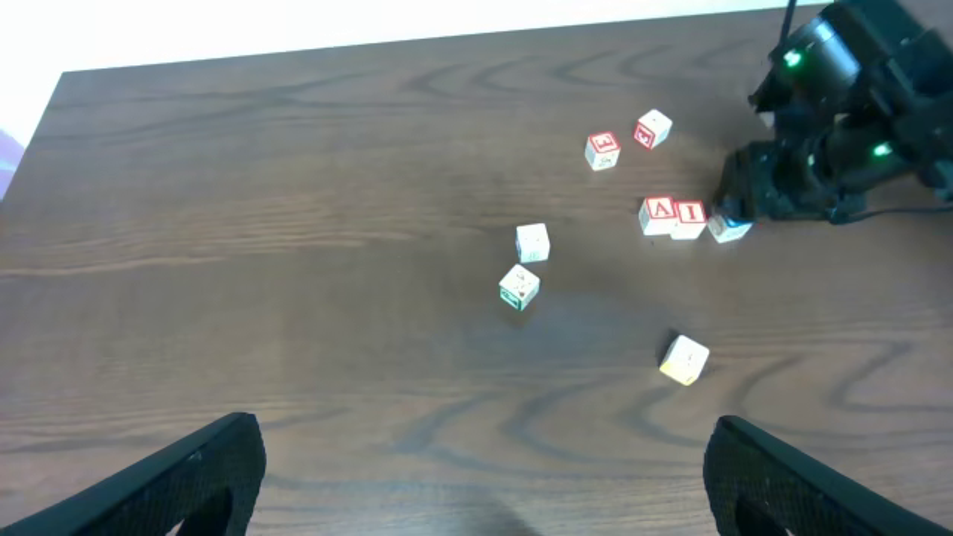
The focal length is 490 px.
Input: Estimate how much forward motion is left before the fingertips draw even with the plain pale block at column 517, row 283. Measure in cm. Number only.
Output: 35.6
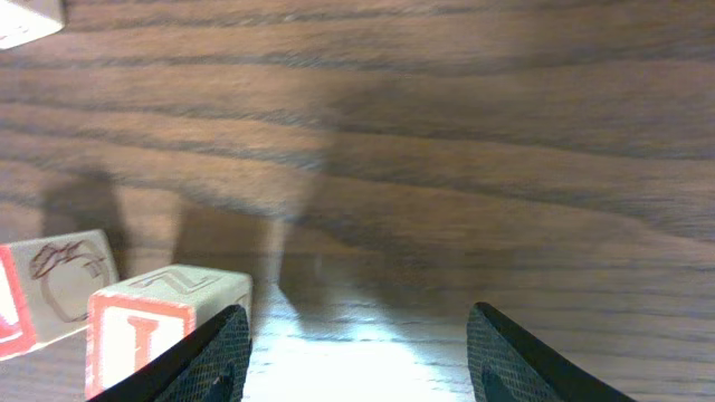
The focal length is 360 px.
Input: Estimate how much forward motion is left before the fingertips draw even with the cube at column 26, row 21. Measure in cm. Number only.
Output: 5.8
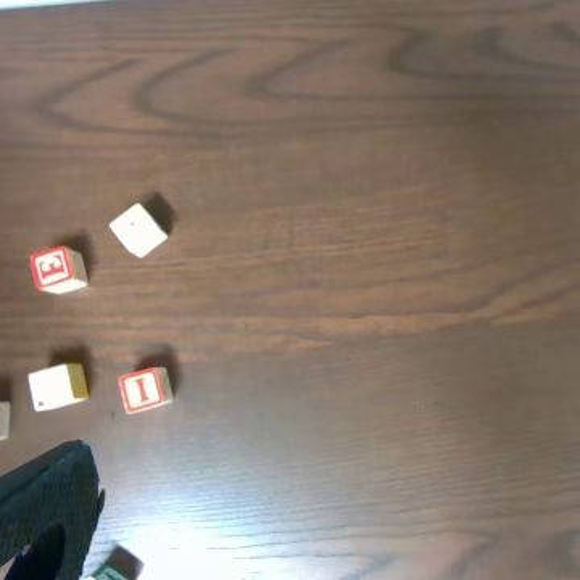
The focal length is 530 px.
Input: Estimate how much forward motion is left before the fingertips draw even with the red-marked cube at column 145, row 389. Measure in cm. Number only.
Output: 27.1
